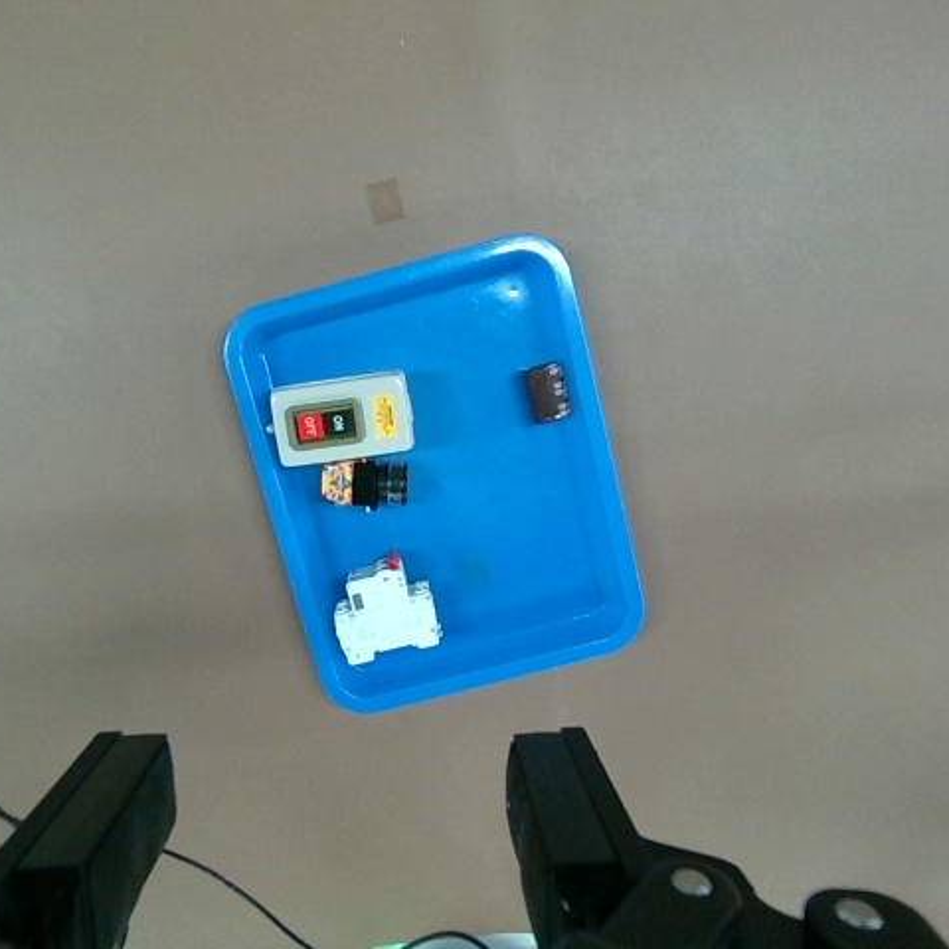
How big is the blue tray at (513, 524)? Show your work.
True size ~ 33.0 cm
Edges: (386, 272), (489, 682)
Size in the image = sqrt((489 - 386)**2 + (682 - 272)**2) = 423 px
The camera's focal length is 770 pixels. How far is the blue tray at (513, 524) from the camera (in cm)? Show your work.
Depth = focal length * true size / size in the image = 770 * 33.0 / 423 = 60.1 cm
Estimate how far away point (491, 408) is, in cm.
60.5
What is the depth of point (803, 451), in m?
0.61
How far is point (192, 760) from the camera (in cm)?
66.2
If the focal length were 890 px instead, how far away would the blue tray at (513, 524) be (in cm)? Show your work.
Depth = focal length * true size / size in the image = 890 * 33.0 / 423 = 69.4 cm
